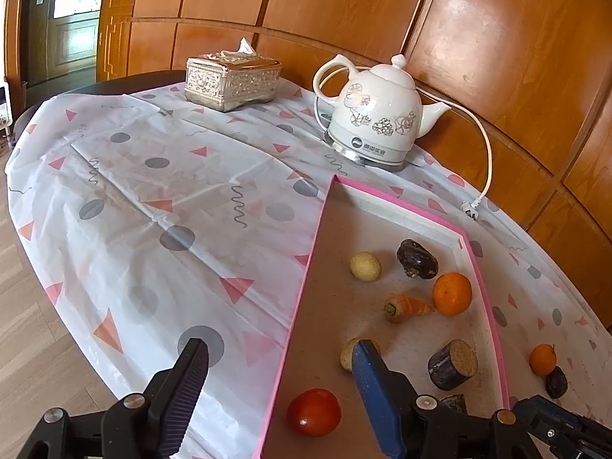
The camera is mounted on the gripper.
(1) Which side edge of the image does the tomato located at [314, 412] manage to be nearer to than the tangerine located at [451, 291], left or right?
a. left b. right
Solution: a
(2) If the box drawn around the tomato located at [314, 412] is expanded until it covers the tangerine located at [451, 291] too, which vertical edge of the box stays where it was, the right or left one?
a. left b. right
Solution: a
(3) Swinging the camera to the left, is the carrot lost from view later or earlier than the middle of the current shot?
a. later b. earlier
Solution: b
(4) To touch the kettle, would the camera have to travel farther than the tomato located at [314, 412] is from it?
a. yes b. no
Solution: a
